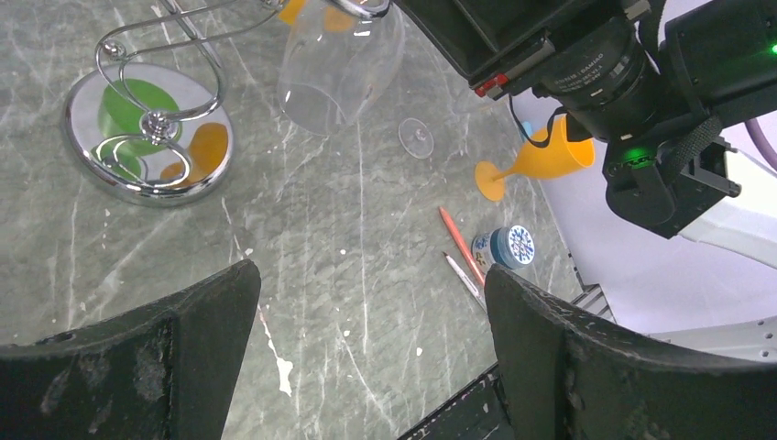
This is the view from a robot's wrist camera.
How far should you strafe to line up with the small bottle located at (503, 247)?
16.8 centimeters to the right, approximately.
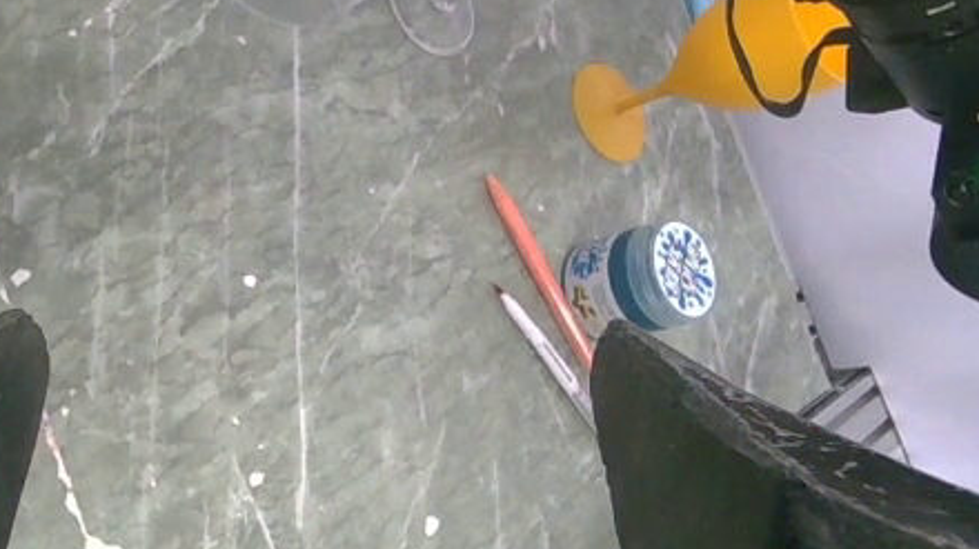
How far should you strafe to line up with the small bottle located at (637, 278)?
16.8 centimeters to the right, approximately.
